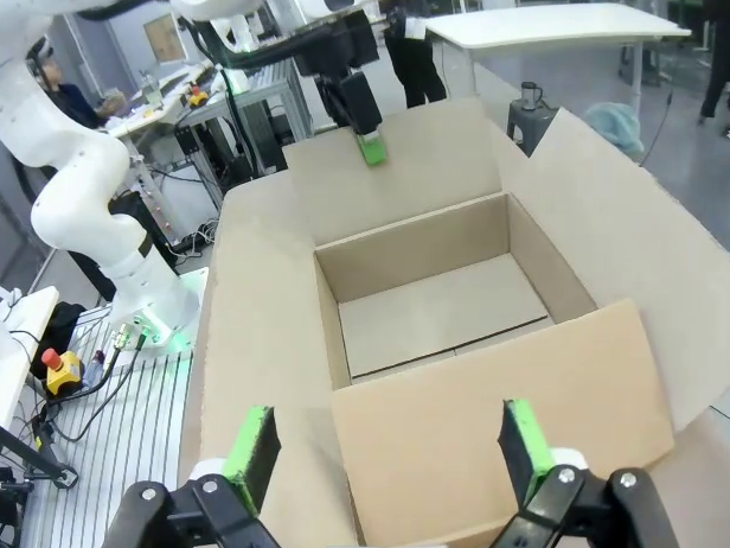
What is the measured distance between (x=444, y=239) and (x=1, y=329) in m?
0.974

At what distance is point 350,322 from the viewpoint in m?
0.534

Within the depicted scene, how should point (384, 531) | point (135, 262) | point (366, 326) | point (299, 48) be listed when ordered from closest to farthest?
1. point (384, 531)
2. point (299, 48)
3. point (366, 326)
4. point (135, 262)

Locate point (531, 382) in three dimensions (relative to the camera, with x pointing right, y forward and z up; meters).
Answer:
(0.111, 0.266, -0.072)

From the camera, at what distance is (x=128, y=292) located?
726mm

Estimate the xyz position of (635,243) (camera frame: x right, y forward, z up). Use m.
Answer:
(0.227, 0.311, 0.026)

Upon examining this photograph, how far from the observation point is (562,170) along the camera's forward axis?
0.410m

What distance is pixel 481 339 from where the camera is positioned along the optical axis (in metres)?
0.469

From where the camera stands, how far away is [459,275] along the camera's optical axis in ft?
1.793

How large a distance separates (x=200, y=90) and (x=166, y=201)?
64.6cm

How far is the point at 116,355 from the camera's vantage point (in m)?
0.726

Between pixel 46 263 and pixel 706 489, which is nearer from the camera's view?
pixel 706 489

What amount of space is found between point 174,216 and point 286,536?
237.3 centimetres

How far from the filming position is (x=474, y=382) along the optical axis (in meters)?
0.273

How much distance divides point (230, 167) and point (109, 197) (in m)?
1.748

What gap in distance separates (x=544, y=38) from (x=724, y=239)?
1249mm

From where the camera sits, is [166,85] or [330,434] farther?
[166,85]

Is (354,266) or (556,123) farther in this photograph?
(354,266)

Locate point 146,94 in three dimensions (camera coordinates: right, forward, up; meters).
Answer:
(-1.160, 1.942, 0.954)

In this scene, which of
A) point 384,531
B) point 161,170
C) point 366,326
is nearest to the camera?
point 384,531

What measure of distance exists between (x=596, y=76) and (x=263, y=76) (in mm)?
2655

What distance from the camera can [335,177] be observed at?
0.488 m

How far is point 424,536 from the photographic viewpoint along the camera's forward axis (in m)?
0.243
